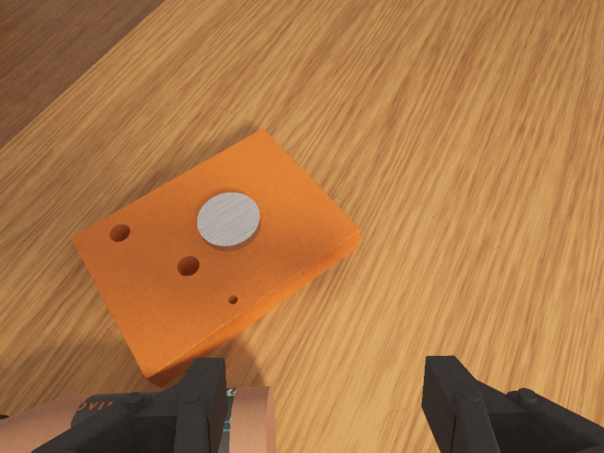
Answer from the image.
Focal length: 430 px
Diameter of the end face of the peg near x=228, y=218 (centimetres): 3.6
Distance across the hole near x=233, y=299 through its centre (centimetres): 0.5
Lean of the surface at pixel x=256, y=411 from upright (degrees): 66
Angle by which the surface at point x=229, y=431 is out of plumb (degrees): 87
